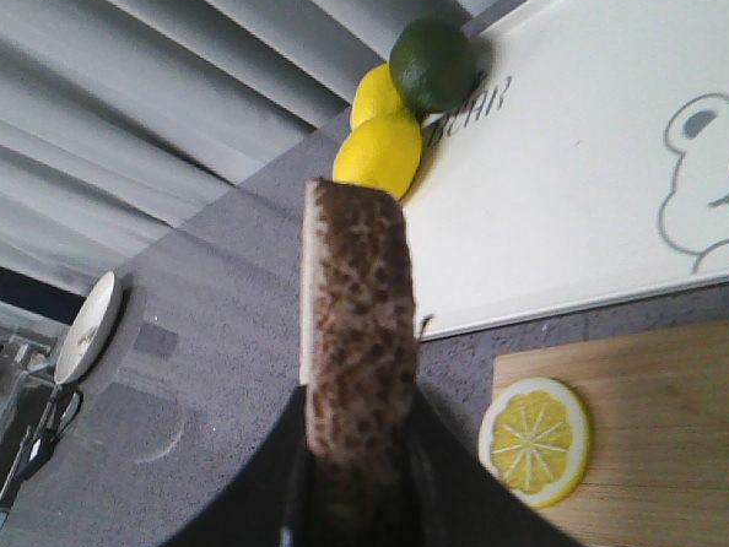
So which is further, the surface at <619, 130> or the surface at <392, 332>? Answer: The surface at <619, 130>
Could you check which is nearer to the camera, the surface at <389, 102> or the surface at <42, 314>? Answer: The surface at <389, 102>
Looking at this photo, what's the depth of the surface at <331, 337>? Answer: Approx. 9.0 centimetres
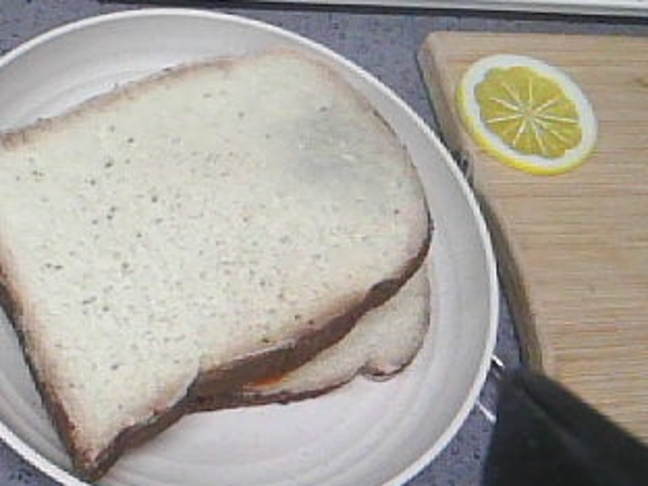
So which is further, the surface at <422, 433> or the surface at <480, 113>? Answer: The surface at <480, 113>
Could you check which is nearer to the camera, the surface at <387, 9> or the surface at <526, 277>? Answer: The surface at <526, 277>
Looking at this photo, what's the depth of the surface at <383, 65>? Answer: Approx. 43.9 centimetres
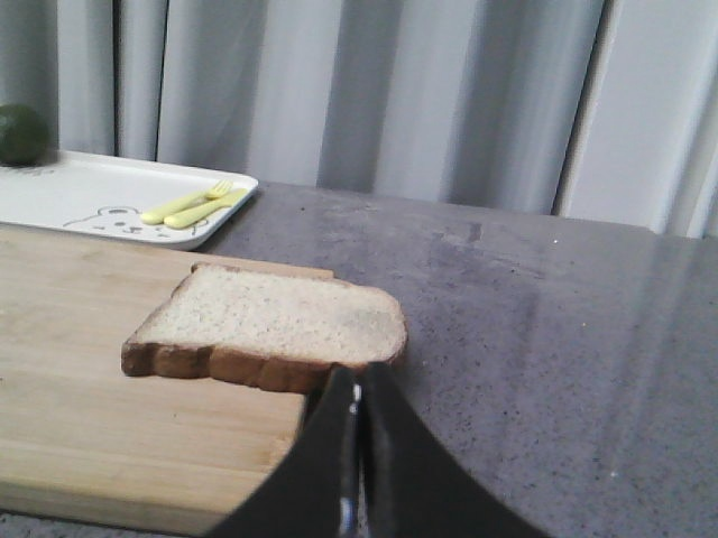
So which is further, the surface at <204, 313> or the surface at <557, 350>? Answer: The surface at <557, 350>
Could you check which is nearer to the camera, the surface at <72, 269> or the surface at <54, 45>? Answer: The surface at <72, 269>
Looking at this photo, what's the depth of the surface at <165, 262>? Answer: Approx. 40.1 centimetres
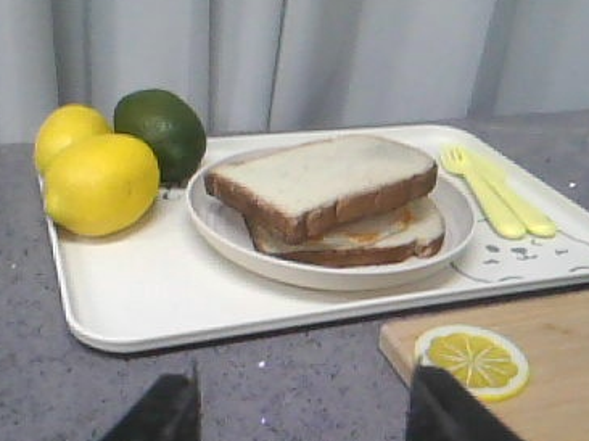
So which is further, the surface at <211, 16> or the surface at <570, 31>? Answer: The surface at <570, 31>
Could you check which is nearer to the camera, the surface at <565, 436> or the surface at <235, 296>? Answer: The surface at <565, 436>
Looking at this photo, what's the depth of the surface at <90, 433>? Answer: Approx. 36.6 centimetres
